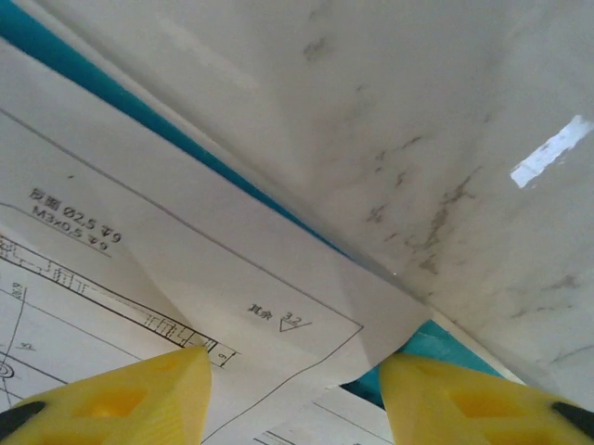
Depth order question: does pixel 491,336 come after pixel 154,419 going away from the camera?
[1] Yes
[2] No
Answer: [1]
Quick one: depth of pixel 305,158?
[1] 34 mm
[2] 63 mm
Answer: [2]
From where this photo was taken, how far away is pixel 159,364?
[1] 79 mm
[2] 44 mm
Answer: [1]
